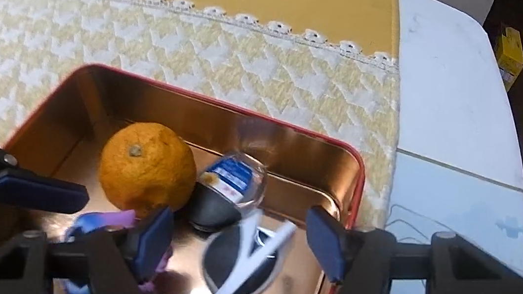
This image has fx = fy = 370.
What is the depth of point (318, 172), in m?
0.21
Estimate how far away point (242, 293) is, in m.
0.17
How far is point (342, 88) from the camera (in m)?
0.30
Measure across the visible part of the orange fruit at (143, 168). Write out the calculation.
True span ≈ 5.2 cm
Edges: (99, 178), (193, 158)
Apparent span = √((193 - 99)² + (178 - 158)²) = 96 px
